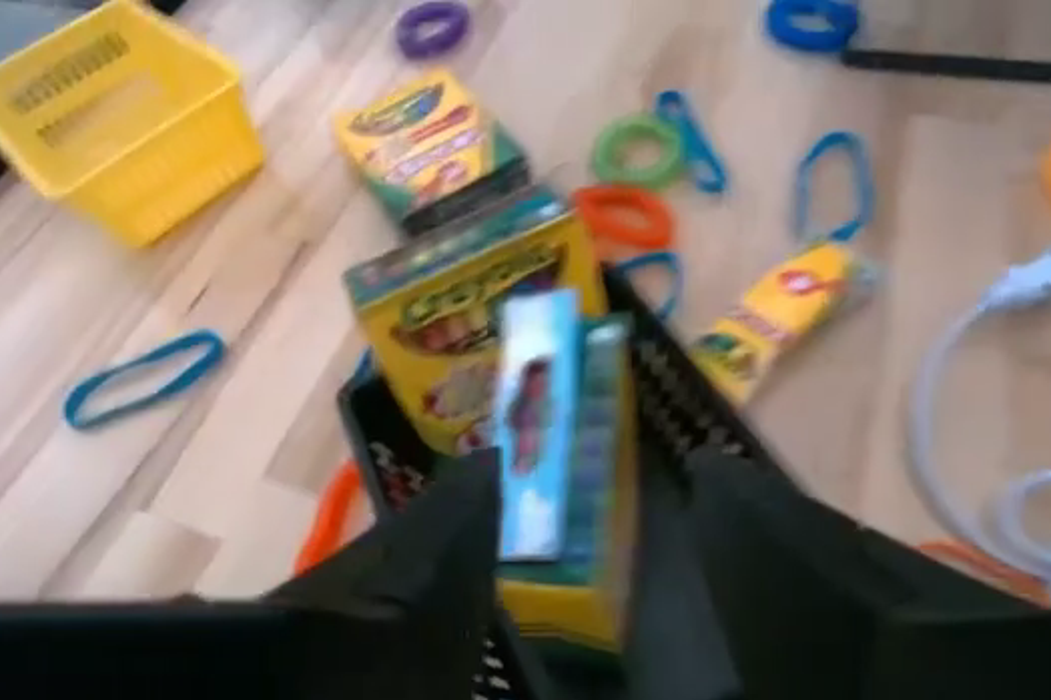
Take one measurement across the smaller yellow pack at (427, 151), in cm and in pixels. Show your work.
Physical size ≈ 7.2 cm
Endpoints: (367, 182), (492, 119)
Apparent size = √((492 − 367)² + (182 − 119)²) = 140 px
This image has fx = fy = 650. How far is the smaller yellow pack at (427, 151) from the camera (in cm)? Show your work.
Distance from the camera = focal length × physical size / apparent size = 650 × 7.2 / 140 = 33.4 cm
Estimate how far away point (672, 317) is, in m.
0.288
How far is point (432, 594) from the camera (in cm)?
6.4
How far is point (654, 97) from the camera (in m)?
0.369
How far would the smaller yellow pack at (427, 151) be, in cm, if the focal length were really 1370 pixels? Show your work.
Distance from the camera = focal length × physical size / apparent size = 1370 × 7.2 / 140 = 70.5 cm
